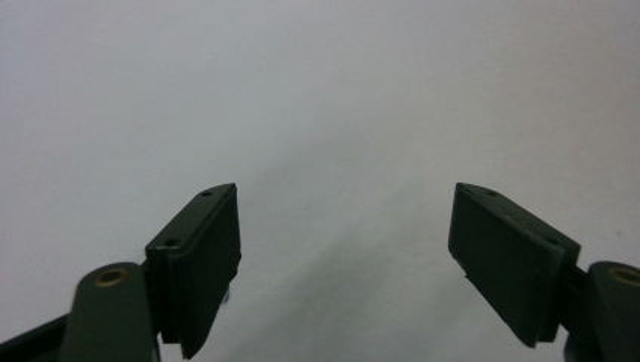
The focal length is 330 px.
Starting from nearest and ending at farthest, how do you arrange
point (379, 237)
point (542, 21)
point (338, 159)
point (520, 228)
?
1. point (520, 228)
2. point (379, 237)
3. point (338, 159)
4. point (542, 21)

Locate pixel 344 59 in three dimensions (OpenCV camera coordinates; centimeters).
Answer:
(1.5, -7.3, 19.7)

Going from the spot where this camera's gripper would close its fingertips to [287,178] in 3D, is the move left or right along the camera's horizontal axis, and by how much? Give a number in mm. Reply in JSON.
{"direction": "left", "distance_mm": 25}

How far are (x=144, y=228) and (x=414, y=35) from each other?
187 millimetres

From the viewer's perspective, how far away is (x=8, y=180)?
0.17 m

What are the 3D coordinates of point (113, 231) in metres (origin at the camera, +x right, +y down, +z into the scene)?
(-0.097, 0.024, 0.153)

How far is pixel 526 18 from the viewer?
201 millimetres

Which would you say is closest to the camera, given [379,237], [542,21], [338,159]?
[379,237]

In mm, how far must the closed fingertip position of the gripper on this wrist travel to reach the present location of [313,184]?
45

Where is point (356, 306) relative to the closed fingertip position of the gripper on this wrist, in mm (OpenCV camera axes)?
(5, 41, 14)

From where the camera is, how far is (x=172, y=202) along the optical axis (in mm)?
158

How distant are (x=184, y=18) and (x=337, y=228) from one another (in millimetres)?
193

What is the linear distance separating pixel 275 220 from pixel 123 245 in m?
0.07

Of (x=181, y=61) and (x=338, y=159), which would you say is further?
(x=181, y=61)

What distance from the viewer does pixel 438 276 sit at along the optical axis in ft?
0.42

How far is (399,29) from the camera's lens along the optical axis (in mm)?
206

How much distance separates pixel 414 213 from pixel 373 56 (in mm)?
103

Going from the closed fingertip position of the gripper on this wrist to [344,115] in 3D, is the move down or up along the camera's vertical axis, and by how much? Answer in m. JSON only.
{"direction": "up", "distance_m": 0.043}

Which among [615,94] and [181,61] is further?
[181,61]

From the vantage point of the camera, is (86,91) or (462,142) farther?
(86,91)

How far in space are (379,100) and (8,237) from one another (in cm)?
19.6

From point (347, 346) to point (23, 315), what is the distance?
135 millimetres

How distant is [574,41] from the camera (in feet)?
0.62

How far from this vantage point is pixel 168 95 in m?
0.20

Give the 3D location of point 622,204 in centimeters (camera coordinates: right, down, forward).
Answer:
(12.7, 1.0, 13.7)

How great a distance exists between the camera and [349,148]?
164mm

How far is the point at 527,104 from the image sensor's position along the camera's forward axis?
6.61 inches
